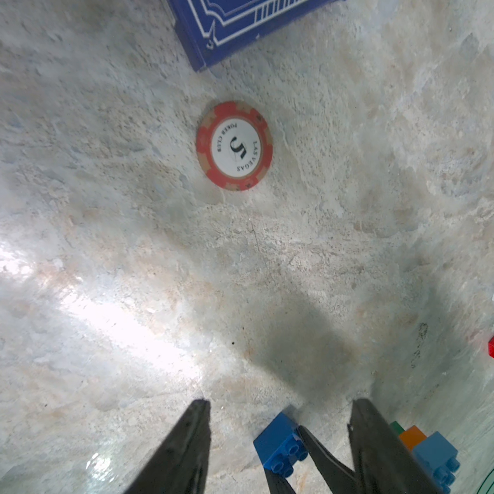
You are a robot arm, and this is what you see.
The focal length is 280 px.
how wide would u say the red poker chip at <234, 134> is
Tell me briefly.
Answer: Best guess: 3.9 centimeters.
Distance of the red poker chip at <234, 134> from the lens? Answer in a sentence.
Answer: Its depth is about 13.7 centimeters.
